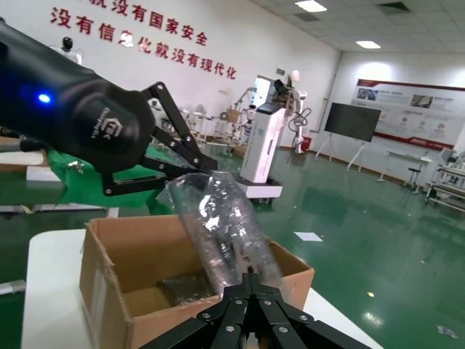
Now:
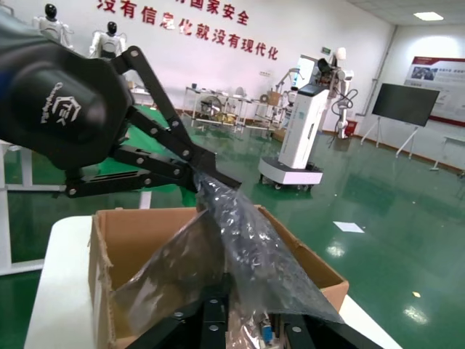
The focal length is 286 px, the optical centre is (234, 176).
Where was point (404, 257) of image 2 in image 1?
[358, 261]
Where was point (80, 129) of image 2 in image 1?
[119, 142]
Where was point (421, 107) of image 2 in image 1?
[366, 124]
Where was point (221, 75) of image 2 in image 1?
[182, 93]
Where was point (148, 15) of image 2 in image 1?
[106, 32]
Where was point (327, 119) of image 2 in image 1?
[284, 135]
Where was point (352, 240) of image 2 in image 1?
[312, 248]
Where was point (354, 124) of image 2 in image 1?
[309, 140]
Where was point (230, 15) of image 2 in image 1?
[189, 36]
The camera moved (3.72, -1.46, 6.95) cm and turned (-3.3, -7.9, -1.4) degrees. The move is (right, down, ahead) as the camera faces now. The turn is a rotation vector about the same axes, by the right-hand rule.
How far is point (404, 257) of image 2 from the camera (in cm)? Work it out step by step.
In image 1: (358, 261)
Lens distortion: small
Without the rotation = (358, 261) rotated by (3.3, 7.9, 1.4) degrees = (403, 252)
Parallax in y = 252 - 257 = -5 px, too small to triangulate
Depth by eye ≈ 231.4 cm
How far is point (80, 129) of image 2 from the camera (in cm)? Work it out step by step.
In image 1: (119, 142)
Lens distortion: small
Without the rotation = (119, 142) rotated by (3.3, 7.9, 1.4) degrees = (163, 125)
Parallax in x = 163 - 80 = 83 px
Pixels from centre = 163 - 234 = -71 px
Depth = (focal length * move right - pixels from centre * move ahead) / parallax = (286 * 3.72 - (-71) * 6.95) / 83 = (1063.92 - (-493.45)) / 83 = 1557.37 / 83 = 18.8 cm
